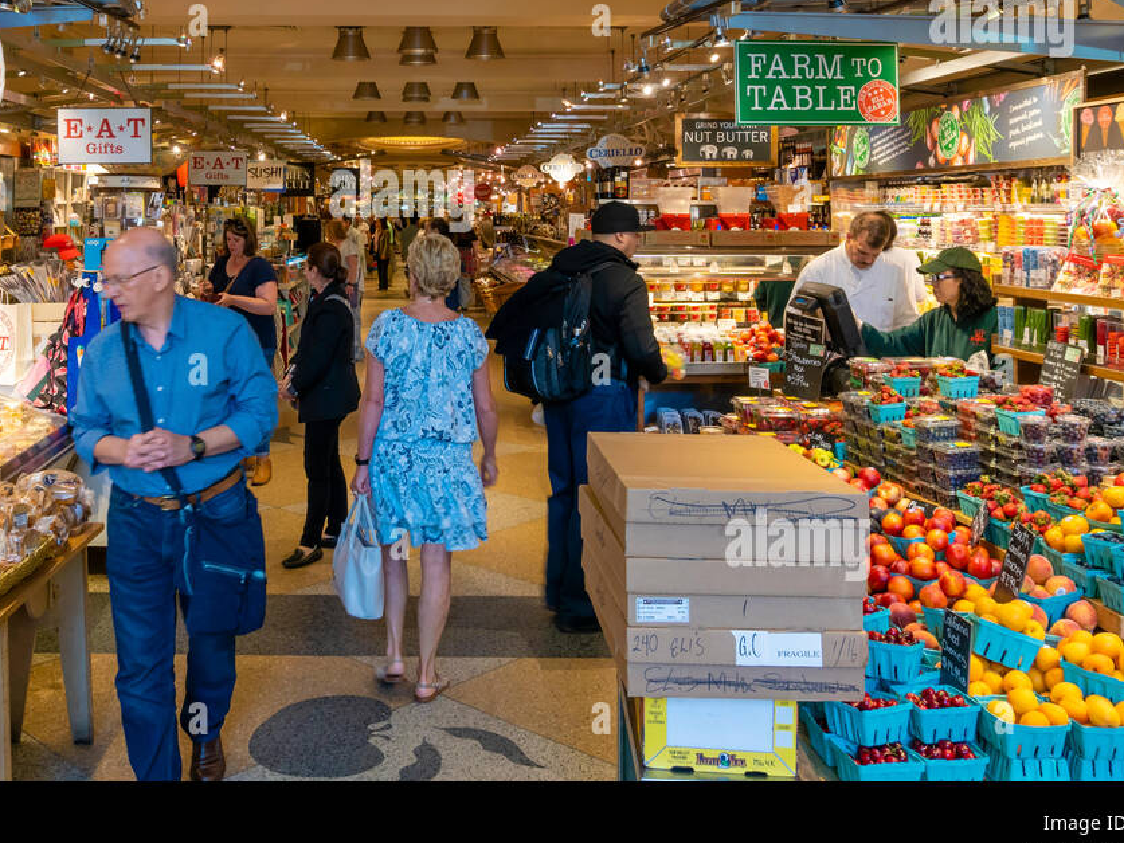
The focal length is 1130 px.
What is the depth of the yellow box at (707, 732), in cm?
235.9
